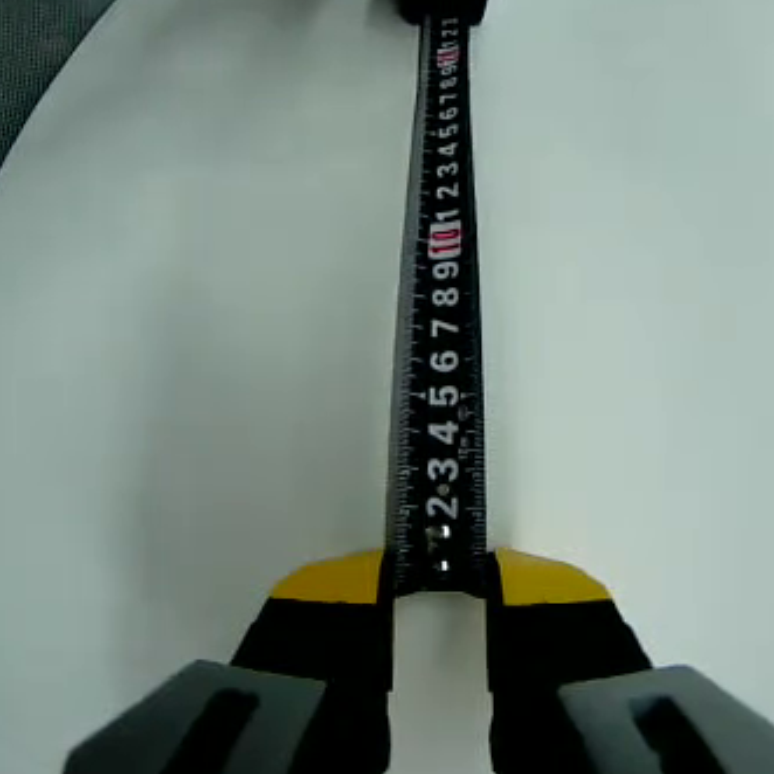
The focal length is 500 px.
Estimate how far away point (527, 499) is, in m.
0.132
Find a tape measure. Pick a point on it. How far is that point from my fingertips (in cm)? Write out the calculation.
Where the fingertips would meet: pixel (463, 547), depth ≈ 12.5 cm
Tape measure: pixel (433, 515), depth ≈ 11.4 cm
Forward = object depth - fingertip depth = 11.4 - 12.5 = -1.1 cm
Right of the fingertips ≈ -0.8 cm
Down from the fingertips ≈ -1.4 cm
Straight-line distance = sqrt(forward^2 + right^2 + down^2) = sqrt((-1.1)^2 + (-0.8)^2 + (-1.4)^2) = 2.0 cm
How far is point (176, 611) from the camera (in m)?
0.115
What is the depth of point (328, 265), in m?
0.161
